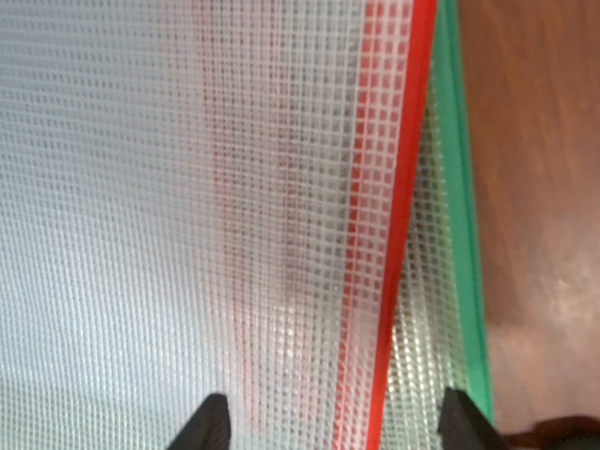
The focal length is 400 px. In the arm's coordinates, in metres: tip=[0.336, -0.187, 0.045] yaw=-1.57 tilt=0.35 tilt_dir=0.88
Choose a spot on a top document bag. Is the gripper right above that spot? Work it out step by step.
Top document bag: at (87, 120)
Spot straight below the gripper: (367, 329)
Offset right in the image ≈ -0.090 m
Offset up in the image ≈ 0.056 m
Image right, in the arm's axes = (cos(yaw), sin(yaw)) = (cos(-1.57), sin(-1.57)) = (0.001, -1.000)
Image up, in the arm's axes = (-sin(yaw), cos(yaw)) = (1.000, 0.001)
Move = offset right × image right + offset up × image up = -0.090 × (0.001, -1.000) + 0.056 × (1.000, 0.001) = (0.056, 0.090) m
New position = tip + move = (0.336, -0.187) + (0.056, 0.090) = (0.392, -0.097) m
Length of the move = √(0.056² + 0.090²) = 0.106 m
Lined up (within 0.02 m)? 0.106 ≥ 0.02, so no
